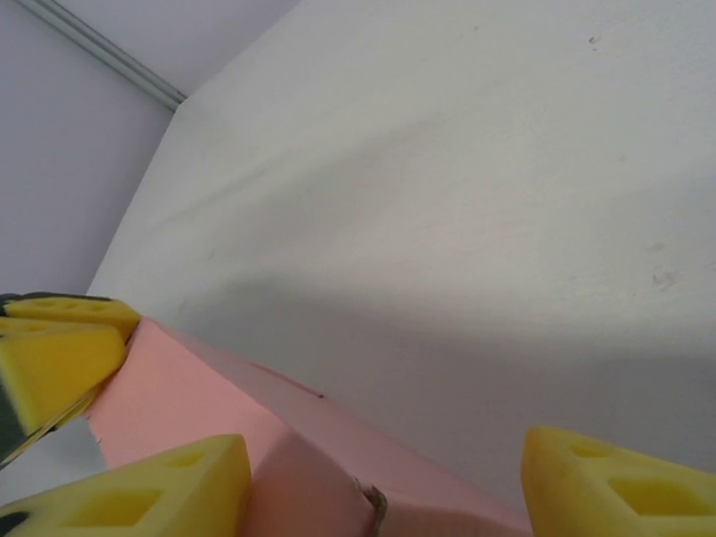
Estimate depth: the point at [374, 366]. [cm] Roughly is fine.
about 23 centimeters
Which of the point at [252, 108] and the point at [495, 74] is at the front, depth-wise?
the point at [495, 74]
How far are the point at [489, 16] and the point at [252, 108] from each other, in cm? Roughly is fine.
about 33 centimeters
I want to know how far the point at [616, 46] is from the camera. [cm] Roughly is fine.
about 22 centimeters
